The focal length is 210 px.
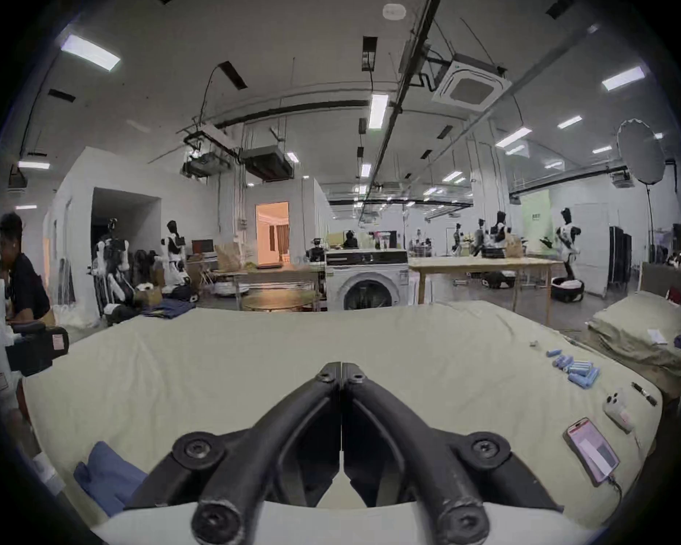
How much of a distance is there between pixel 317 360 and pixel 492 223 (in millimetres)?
6733

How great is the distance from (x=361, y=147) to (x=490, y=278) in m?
7.121

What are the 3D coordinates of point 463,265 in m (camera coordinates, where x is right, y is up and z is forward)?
(0.897, 0.055, 1.339)

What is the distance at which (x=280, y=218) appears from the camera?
6.879m

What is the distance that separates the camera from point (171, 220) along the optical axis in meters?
2.894

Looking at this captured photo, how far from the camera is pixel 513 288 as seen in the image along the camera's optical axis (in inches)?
127.45

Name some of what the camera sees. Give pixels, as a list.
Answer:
- phone (594,454)
- shirt (105,474)
- pillow (642,327)

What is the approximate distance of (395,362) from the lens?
51.2 centimetres

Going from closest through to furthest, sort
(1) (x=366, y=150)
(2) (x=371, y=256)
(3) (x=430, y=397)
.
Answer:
(3) (x=430, y=397), (2) (x=371, y=256), (1) (x=366, y=150)

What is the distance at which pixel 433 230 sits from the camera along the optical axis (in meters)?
7.071

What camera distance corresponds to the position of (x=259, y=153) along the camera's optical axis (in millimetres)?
4518

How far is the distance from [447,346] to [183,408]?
716 mm

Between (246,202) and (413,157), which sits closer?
(246,202)

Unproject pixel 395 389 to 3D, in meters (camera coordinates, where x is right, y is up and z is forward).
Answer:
(0.119, -0.257, 0.398)

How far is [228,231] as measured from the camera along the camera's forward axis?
558.4 centimetres

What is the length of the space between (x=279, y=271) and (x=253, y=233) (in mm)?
5387

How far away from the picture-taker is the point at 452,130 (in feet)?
18.664

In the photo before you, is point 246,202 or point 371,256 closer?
point 371,256
